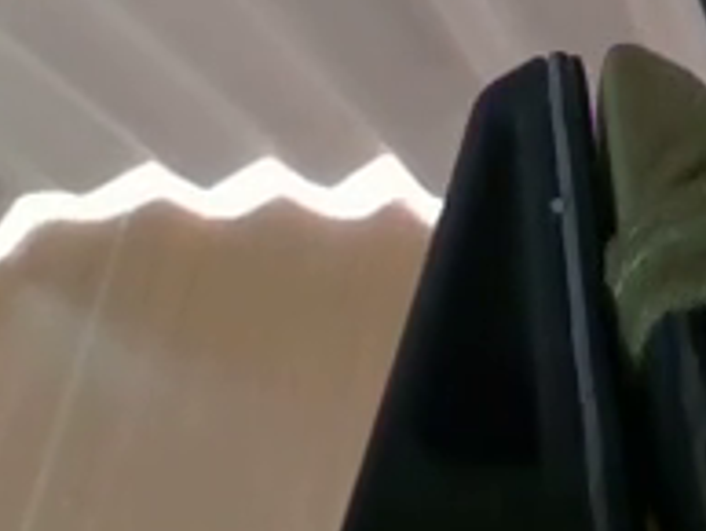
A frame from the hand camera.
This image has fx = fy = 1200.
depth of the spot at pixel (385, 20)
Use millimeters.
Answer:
Approximately 1197 millimeters
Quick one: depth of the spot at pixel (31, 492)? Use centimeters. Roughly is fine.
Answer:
Approximately 160 centimeters
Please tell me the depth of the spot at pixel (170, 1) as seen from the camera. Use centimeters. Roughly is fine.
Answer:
Approximately 122 centimeters
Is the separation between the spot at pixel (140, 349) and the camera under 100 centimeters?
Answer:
Nope
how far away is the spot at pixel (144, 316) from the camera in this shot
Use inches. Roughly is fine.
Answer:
Approximately 64 inches
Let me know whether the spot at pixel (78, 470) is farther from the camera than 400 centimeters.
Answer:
Nope
